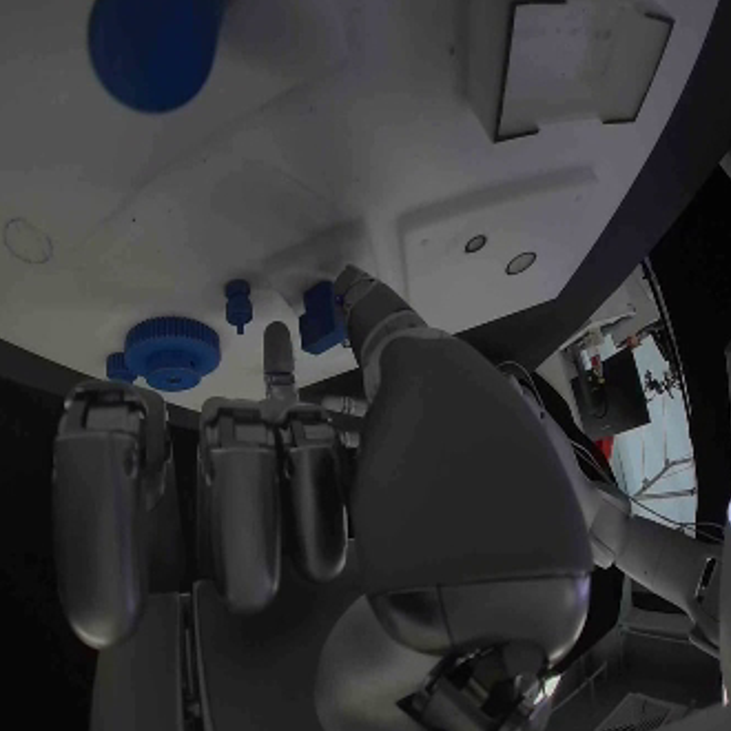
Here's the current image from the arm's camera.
Less than 20 centimeters between the lens and the blue gear at pixel [167, 351]? Answer: yes
In this picture, how far from the camera is the surface at [142, 242]? Measure in centimetres. Round it. Number only. Answer: 10
Give me the range from the camera to the board at pixel [499, 251]. Measure in centimetres. Round it. Number only. Answer: 16
Depth estimate for the surface at [579, 193], please. Measure in centimetres. Round it. Number only. Answer: 13
How much distance separates the camera from the surface at [335, 180]? Measure in centimetres. Round it. Number only. Answer: 11
Which is at less depth: the surface at [570, 282] or the surface at [147, 147]? Answer: surface at [147, 147]
Which is closer: the surface at [561, 111], the surface at [515, 224]? Answer: surface at [561, 111]
How far is it from the board at pixel [499, 251] over to the blue gear at pixel [167, 351]? Measure in centimetres. Round it. Number only. Answer: 20
